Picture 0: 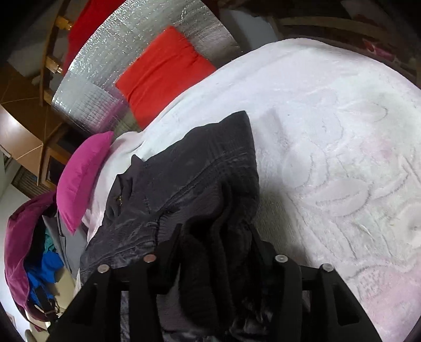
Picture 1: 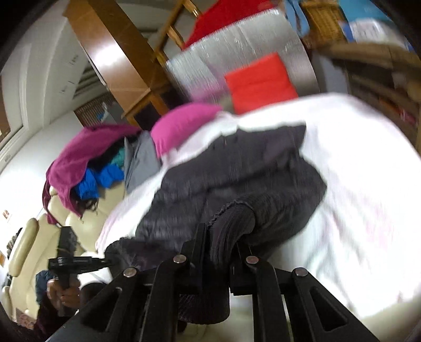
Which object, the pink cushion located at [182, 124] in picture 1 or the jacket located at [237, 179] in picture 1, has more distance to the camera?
the pink cushion
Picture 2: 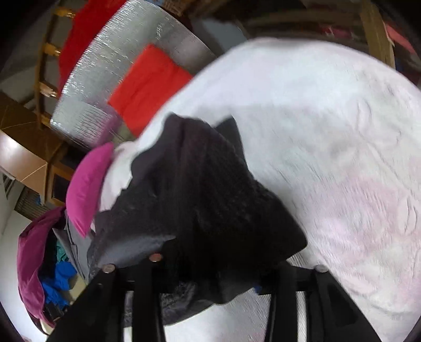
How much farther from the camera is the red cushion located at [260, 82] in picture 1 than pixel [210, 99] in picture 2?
47 cm
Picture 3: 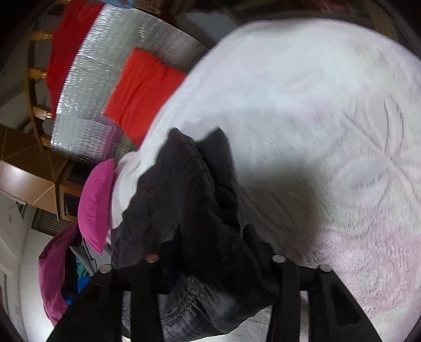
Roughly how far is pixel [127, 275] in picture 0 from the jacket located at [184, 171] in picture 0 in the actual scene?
12 cm
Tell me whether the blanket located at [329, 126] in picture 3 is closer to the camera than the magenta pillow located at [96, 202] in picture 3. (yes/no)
yes
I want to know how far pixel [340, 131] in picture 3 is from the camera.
10 cm
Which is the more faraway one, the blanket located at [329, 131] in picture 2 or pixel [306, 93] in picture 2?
pixel [306, 93] in picture 2
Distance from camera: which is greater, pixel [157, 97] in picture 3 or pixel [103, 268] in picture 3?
pixel [157, 97] in picture 3
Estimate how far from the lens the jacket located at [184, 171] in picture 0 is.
17 cm
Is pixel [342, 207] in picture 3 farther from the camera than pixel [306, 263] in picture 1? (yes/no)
no
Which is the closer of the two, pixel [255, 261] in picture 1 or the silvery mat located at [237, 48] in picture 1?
pixel [255, 261] in picture 1
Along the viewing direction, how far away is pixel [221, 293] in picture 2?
9 cm
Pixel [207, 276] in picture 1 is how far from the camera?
8 cm
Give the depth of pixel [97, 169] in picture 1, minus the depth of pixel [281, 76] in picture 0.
61 cm
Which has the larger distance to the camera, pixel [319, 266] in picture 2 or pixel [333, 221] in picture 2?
pixel [333, 221] in picture 2
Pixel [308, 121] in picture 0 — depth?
15 cm
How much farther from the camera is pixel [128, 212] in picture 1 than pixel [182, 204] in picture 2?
51 cm
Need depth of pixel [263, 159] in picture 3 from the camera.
16 cm
